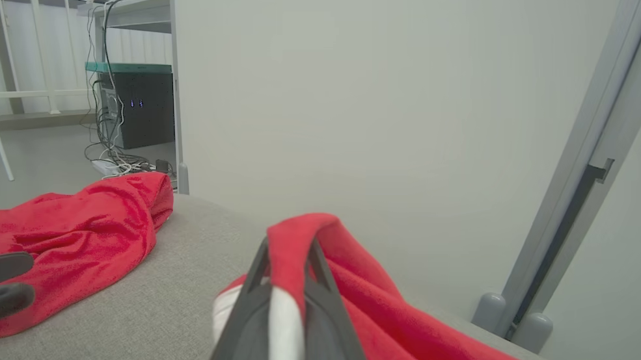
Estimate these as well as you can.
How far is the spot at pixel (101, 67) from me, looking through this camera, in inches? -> 61.5 in
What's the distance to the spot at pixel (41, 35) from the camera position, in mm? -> 2061 mm
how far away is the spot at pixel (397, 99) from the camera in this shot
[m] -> 0.605 m
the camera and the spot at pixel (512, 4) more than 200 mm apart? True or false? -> true
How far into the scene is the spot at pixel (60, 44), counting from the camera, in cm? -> 216.0 cm
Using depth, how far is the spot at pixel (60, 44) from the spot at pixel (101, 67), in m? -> 1.039 m
